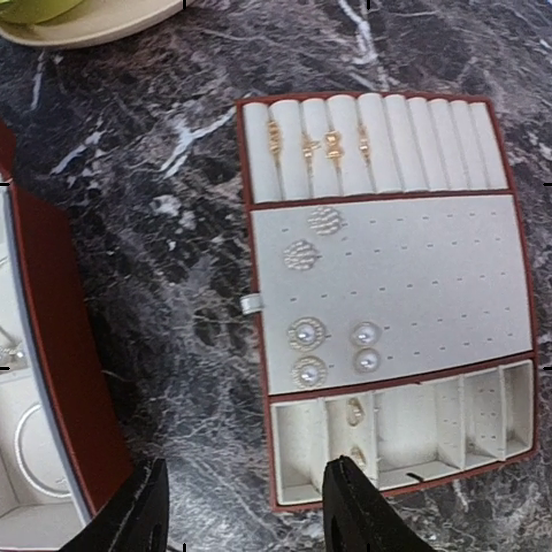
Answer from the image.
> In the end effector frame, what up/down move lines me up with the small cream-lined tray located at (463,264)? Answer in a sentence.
In the tool frame, the up-or-down offset from the tool line to the small cream-lined tray located at (463,264) is 15 millimeters up.
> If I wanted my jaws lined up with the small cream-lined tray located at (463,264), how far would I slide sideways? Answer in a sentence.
With respect to the gripper tips, the lateral displacement of the small cream-lined tray located at (463,264) is 110 millimeters right.
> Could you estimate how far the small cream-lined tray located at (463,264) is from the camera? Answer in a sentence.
In camera coordinates, the small cream-lined tray located at (463,264) has a depth of 180 millimeters.
